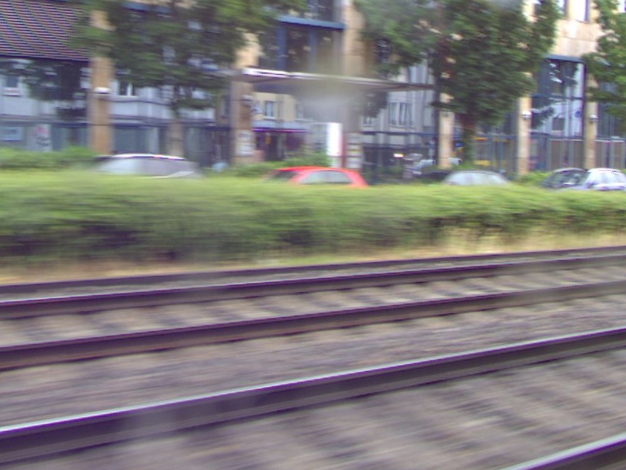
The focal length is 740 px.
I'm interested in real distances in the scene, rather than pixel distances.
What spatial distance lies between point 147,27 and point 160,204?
36.7ft

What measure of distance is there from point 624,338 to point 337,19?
20395 mm

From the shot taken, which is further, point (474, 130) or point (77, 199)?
point (474, 130)

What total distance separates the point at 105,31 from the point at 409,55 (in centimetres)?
1086

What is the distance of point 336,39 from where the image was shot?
2612cm

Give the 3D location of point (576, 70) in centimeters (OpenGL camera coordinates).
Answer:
(1189, 733, -3590)

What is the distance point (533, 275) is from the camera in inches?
433

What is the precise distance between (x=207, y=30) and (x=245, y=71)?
12.4ft

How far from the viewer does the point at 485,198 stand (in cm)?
1324

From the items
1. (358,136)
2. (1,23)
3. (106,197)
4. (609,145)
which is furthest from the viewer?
(609,145)

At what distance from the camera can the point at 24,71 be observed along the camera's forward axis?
1903 centimetres

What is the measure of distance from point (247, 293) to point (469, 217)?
18.9 ft

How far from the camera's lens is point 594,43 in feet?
113

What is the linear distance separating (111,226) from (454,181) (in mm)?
6774

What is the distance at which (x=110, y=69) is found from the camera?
20587mm

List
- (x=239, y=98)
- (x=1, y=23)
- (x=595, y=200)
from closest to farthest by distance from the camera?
(x=595, y=200)
(x=1, y=23)
(x=239, y=98)

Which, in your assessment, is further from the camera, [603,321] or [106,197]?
[106,197]

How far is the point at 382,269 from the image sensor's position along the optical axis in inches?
376

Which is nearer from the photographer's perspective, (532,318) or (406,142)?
(532,318)

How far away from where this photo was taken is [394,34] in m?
22.6

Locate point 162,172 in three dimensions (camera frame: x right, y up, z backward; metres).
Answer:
(-2.04, 0.81, -9.82)

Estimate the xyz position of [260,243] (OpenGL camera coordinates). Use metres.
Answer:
(-0.73, -0.11, -10.14)

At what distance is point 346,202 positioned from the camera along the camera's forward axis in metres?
11.1
